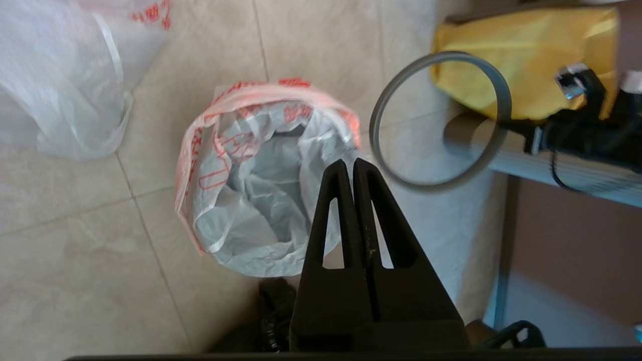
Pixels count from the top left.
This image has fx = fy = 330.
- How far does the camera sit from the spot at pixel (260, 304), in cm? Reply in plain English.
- It's roughly 78.4 cm from the lens.
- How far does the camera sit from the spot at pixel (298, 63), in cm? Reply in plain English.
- It's roughly 69.4 cm from the lens.
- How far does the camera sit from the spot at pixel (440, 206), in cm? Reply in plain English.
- It's roughly 107.3 cm from the lens.
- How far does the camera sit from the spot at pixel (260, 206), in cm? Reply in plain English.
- It's roughly 56.7 cm from the lens.
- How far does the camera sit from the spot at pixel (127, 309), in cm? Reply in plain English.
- It's roughly 66.0 cm from the lens.
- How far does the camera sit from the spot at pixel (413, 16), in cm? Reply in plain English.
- It's roughly 79.4 cm from the lens.
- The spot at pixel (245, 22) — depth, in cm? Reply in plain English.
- The spot at pixel (245, 22) sits about 62.6 cm away.
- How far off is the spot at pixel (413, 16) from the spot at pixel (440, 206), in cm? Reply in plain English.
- That's roughly 58.8 cm.
